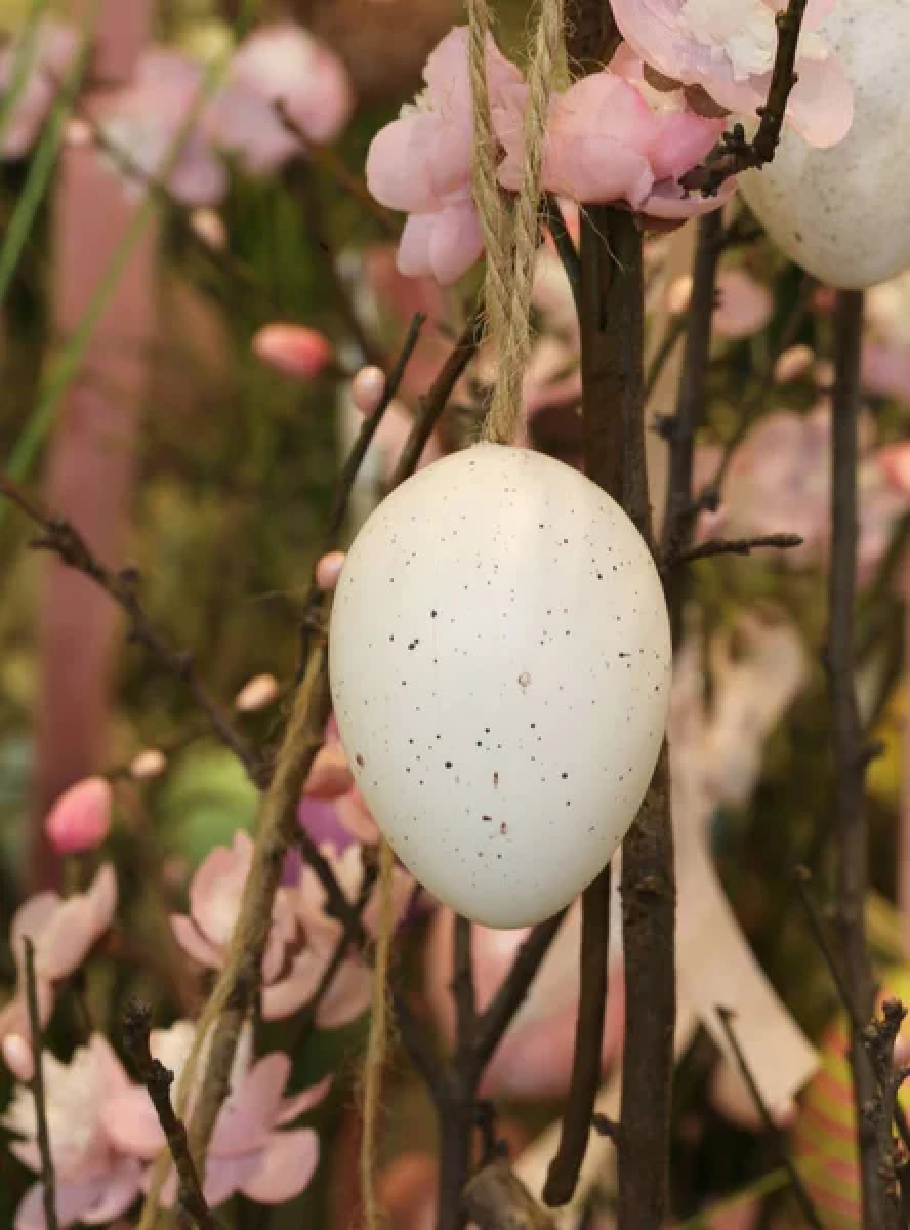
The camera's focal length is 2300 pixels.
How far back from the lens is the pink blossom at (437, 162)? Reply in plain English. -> The distance between the lens and the pink blossom at (437, 162) is 0.274 metres.
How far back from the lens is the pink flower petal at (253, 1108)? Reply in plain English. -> The distance between the lens and the pink flower petal at (253, 1108) is 0.325 metres.
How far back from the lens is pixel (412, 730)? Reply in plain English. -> The distance between the lens and pixel (412, 730) is 0.256 metres.
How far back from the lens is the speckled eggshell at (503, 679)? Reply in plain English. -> The distance between the lens and the speckled eggshell at (503, 679) is 0.252 metres.
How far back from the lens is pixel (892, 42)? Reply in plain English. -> The distance between the lens and pixel (892, 42) is 0.286 metres.
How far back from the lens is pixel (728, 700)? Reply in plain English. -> The distance between the lens and pixel (728, 700) is 0.468 metres.
